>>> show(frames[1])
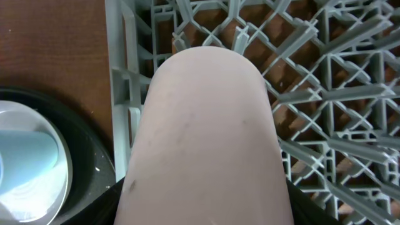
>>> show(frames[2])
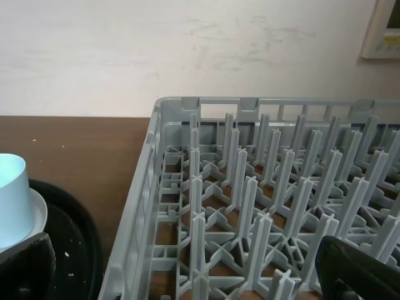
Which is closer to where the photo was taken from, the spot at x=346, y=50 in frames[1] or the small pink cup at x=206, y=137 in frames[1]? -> small pink cup at x=206, y=137 in frames[1]
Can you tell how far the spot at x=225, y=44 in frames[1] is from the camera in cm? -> 25.3
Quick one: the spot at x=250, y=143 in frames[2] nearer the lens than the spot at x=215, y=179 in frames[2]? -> no
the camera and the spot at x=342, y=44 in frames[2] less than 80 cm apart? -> yes
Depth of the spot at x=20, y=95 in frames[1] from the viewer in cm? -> 26.7
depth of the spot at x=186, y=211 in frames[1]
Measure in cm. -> 5.4
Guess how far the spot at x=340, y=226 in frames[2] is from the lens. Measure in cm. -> 30.2
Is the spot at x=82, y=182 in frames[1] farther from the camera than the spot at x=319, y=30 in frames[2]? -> no
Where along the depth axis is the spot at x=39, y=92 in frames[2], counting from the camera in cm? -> 59.2
